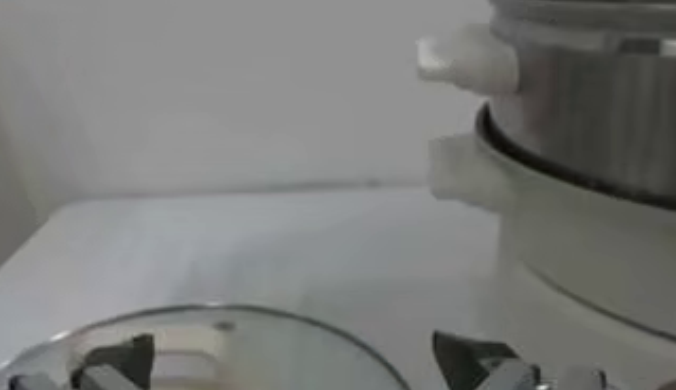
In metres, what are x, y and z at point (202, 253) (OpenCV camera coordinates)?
(-0.120, 0.051, 0.601)

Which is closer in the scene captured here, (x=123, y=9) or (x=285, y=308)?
(x=285, y=308)

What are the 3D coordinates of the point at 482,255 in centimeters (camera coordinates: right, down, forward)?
(11.3, 4.8, 57.7)

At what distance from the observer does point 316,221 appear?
0.66m

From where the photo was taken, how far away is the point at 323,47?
2.250ft

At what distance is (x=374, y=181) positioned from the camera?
734 millimetres

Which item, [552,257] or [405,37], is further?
[405,37]

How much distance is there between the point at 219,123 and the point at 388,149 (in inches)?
6.94

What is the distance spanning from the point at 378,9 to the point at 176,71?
209 mm

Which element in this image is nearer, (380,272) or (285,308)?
(285,308)

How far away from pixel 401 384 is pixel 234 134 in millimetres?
378

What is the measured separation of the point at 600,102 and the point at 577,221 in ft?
0.18

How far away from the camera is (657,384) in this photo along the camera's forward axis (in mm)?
301

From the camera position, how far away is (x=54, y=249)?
2.043ft

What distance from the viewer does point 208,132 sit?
2.352ft

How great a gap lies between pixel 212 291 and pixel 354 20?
0.30 m

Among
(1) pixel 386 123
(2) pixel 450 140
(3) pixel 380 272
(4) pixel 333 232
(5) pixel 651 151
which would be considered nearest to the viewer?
(5) pixel 651 151

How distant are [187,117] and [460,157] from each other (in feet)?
1.32

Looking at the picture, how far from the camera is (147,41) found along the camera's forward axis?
0.68m

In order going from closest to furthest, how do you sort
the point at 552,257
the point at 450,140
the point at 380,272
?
the point at 552,257, the point at 450,140, the point at 380,272

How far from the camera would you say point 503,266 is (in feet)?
1.28

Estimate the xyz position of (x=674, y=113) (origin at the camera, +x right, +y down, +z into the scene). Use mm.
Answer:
(120, -30, 265)

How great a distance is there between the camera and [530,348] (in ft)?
1.19
